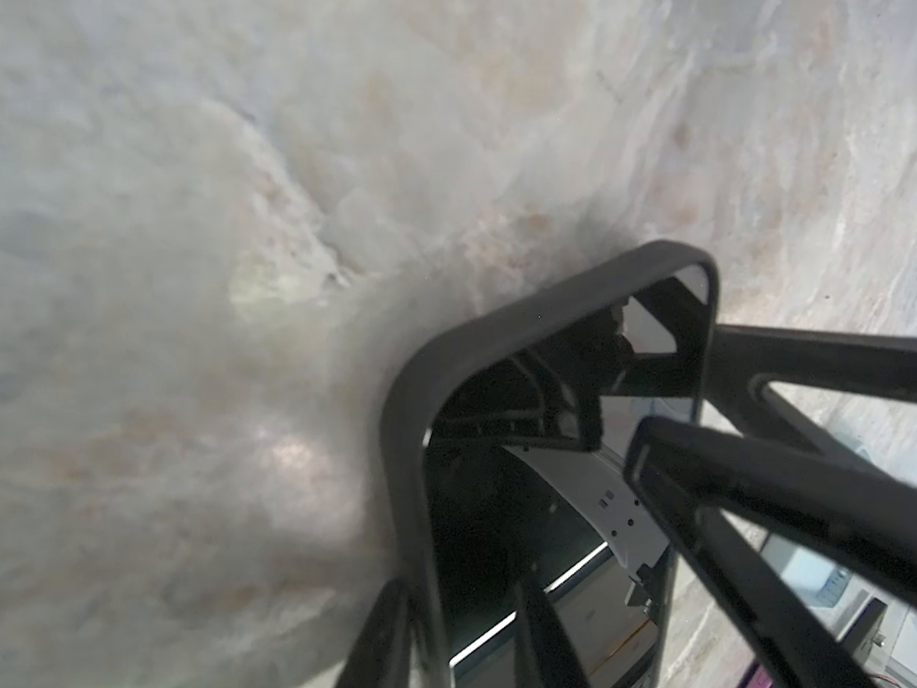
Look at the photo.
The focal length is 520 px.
Operator: what in-plane offset gets the end effector aligned with the black case at (404, 442) in the wrist cam view
[cm] Round it.
Robot: You point straight at the black case at (404, 442) after moving 1 centimetre left and 4 centimetres up.
Operator: Depth to the black case at (404, 442), please. [cm] Round it.
Robot: The black case at (404, 442) lies at roughly 8 centimetres from the camera.
